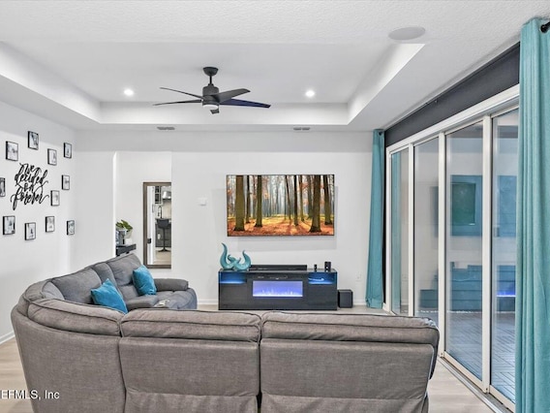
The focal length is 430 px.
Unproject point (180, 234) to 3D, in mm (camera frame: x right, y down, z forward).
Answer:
(-1447, 422, 6609)

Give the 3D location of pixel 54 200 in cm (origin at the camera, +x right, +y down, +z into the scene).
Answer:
(-302, -9, 587)

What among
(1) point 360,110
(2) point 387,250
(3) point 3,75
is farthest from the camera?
(2) point 387,250

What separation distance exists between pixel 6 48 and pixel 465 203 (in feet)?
14.1

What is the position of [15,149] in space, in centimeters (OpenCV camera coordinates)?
(-295, -65, 486)

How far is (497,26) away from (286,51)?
185cm

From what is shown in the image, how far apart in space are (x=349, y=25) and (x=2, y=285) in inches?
172

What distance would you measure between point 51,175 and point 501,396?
5.65 metres

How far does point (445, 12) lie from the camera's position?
8.31 ft

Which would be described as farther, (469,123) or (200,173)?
(200,173)

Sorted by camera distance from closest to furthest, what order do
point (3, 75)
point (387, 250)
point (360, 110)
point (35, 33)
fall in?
point (35, 33), point (3, 75), point (360, 110), point (387, 250)

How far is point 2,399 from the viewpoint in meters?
3.21

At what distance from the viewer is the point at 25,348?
2.55m

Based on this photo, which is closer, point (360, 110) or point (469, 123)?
point (469, 123)

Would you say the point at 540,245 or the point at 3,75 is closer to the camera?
the point at 540,245

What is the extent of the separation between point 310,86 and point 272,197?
1902mm

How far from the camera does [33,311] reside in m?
2.57

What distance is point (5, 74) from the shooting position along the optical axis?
12.4 feet

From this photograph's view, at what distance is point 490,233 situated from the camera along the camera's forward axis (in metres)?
3.53

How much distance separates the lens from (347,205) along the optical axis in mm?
6687

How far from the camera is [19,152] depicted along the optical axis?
497 centimetres

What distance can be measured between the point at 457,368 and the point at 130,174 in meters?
7.12

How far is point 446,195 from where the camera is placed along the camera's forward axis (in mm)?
4261
